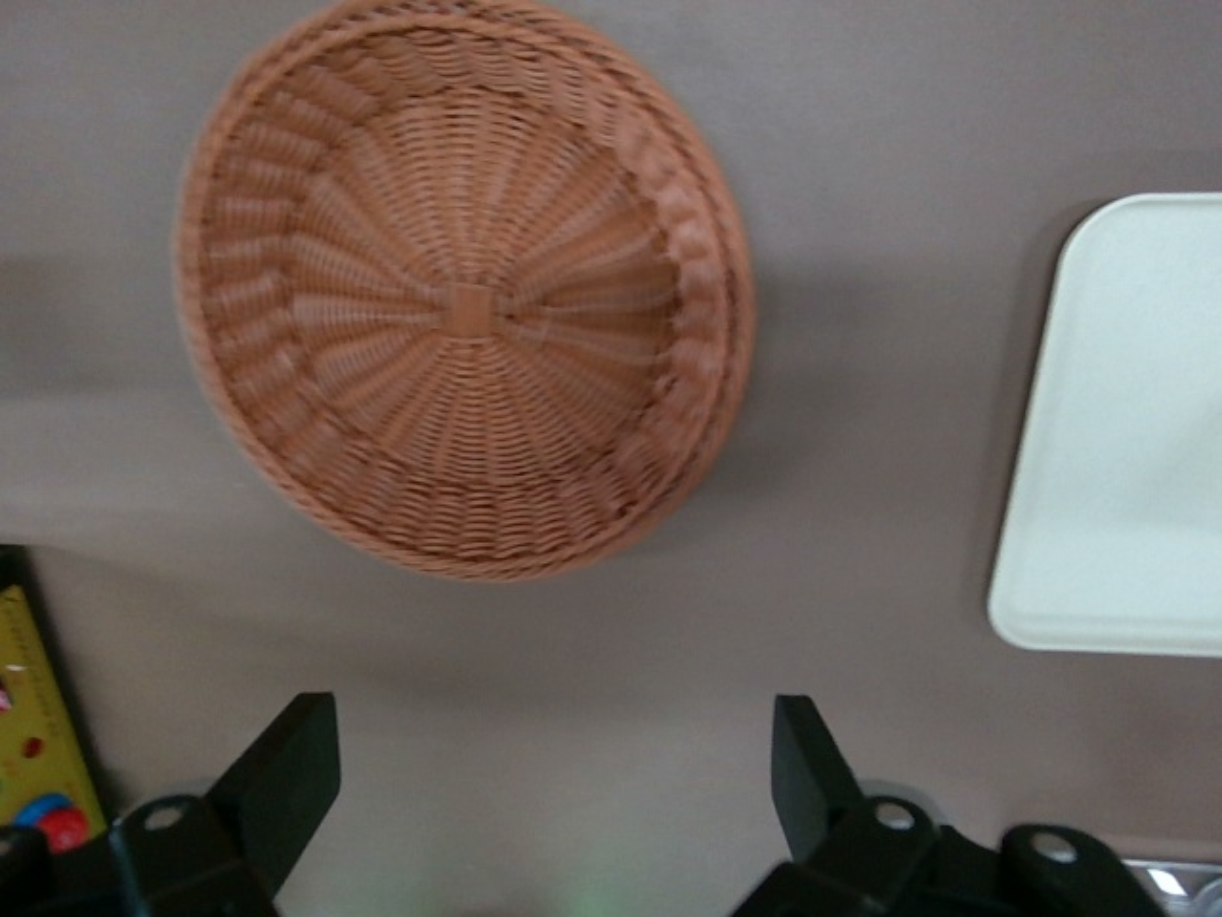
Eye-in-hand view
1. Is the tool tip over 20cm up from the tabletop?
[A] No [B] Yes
[B]
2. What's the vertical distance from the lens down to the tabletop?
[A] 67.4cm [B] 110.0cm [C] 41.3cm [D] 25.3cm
[C]
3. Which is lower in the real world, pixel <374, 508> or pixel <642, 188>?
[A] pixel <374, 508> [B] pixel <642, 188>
[B]
